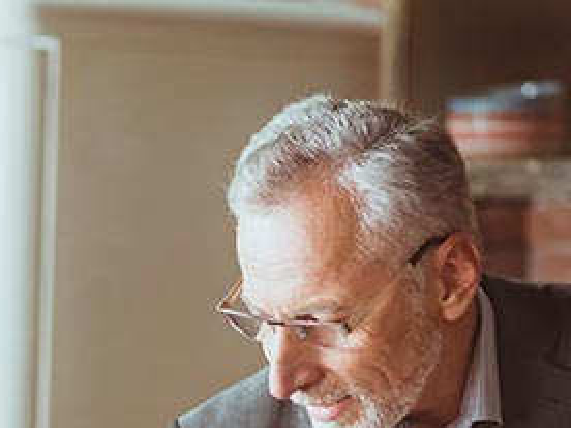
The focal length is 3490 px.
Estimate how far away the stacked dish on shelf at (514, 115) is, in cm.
457.6
